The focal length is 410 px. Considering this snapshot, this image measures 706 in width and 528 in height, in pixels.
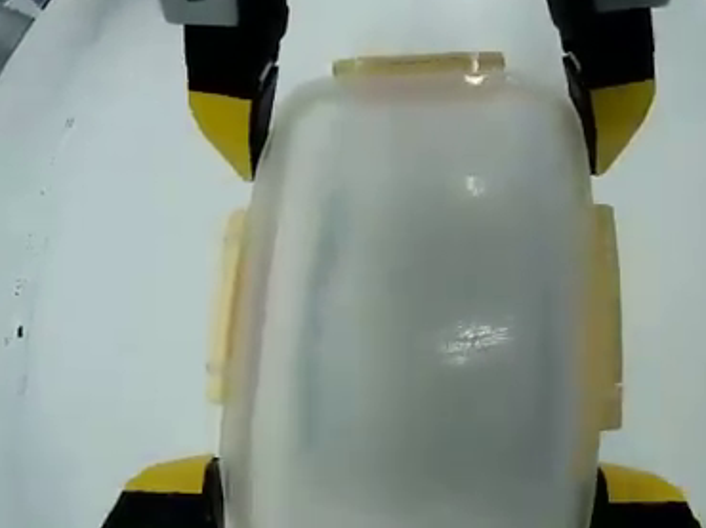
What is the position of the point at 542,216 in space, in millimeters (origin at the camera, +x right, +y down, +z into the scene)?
(74, -19, 145)

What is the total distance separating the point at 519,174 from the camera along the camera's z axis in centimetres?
15.2

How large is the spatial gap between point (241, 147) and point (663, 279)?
18.5cm

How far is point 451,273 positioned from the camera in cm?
14.7

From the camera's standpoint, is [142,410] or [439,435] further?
[142,410]

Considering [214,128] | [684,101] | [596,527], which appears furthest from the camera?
[684,101]

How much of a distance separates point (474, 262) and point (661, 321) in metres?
0.097

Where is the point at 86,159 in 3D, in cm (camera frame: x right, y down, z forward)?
(-23.7, -9.2, 29.2)

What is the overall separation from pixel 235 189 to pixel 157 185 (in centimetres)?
6.9

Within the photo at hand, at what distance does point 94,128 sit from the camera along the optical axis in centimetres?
30.3

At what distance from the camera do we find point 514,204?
0.149 metres

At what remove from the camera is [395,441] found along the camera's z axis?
133mm

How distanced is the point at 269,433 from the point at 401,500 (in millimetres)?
55

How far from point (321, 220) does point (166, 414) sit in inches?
5.55

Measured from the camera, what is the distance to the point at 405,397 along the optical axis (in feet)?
0.449

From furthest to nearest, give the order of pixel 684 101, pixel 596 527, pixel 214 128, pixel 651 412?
pixel 684 101 → pixel 651 412 → pixel 214 128 → pixel 596 527

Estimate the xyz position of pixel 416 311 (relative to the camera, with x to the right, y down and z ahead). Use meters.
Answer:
(0.023, 0.017, 0.145)

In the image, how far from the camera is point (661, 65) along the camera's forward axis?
0.580ft

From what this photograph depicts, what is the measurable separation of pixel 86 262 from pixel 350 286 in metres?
0.220

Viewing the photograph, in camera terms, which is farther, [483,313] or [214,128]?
[483,313]

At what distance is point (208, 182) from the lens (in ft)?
0.767

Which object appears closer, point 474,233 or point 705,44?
point 474,233

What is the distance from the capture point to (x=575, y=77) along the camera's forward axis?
0.290 ft
